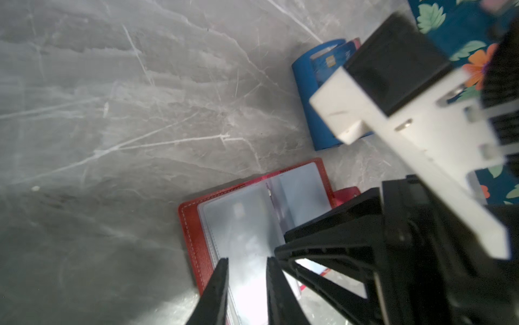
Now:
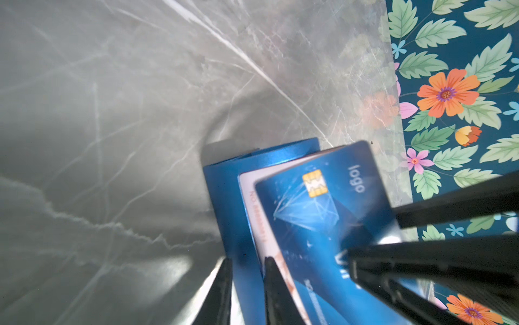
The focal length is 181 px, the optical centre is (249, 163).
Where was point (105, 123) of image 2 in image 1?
[260, 40]
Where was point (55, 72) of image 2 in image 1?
[248, 24]
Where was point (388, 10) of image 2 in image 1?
[415, 14]
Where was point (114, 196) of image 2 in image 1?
[263, 64]
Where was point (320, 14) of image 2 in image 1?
[348, 13]
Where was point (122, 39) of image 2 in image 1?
[263, 17]
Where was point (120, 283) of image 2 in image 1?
[265, 92]
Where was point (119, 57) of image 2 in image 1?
[263, 22]
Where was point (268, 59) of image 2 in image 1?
[317, 30]
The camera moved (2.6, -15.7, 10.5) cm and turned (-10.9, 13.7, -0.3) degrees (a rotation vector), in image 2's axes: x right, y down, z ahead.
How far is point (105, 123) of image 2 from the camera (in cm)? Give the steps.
In image 1: (260, 40)
Lens distortion: small, but non-square pixels can throw off triangulation
Depth by eye ≈ 7.5 cm
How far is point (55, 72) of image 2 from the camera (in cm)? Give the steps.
In image 1: (248, 24)
Lens distortion: small, but non-square pixels can throw off triangulation
Depth by eye ≈ 6.7 cm
